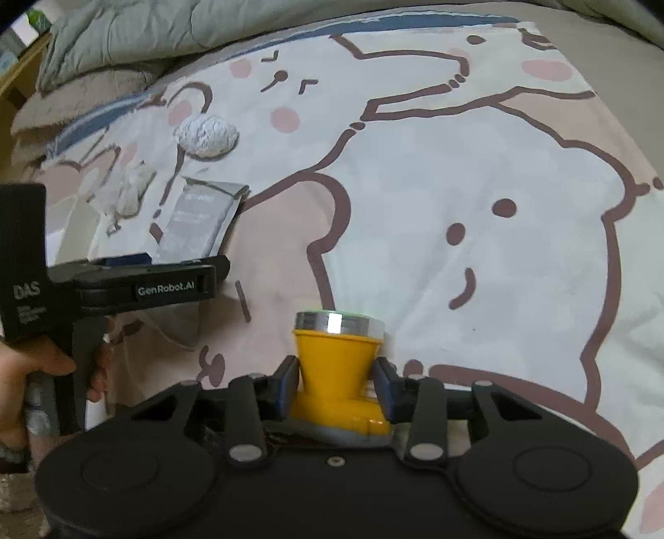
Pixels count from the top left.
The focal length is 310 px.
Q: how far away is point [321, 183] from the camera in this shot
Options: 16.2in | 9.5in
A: 9.5in
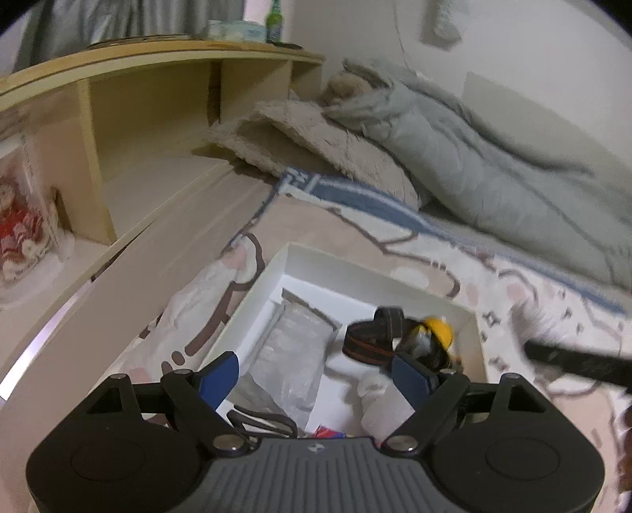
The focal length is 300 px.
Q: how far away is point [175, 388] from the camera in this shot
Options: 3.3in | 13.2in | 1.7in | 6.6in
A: 3.3in
